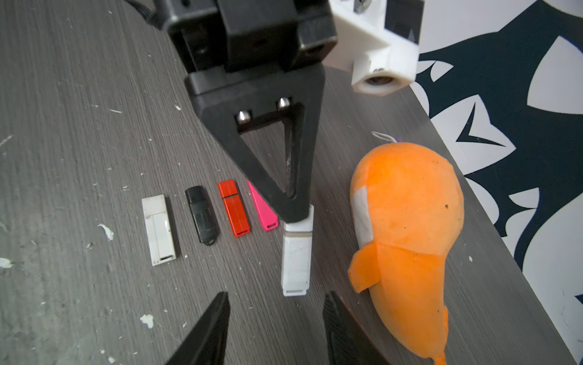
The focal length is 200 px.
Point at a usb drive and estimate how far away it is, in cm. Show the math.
Location: (199, 204)
Edges: (193, 186), (211, 244)
Apparent size = √((211 - 193)² + (244 - 186)²) = 61 px
True size ≈ 5.5 cm
Distance from the camera = focal length · true size / apparent size = 200 · 5.5 / 61 = 18.0 cm
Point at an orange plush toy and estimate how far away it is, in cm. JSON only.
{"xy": [405, 192], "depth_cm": 18.5}
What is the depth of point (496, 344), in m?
0.270
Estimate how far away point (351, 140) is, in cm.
31.2
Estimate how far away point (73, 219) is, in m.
0.167
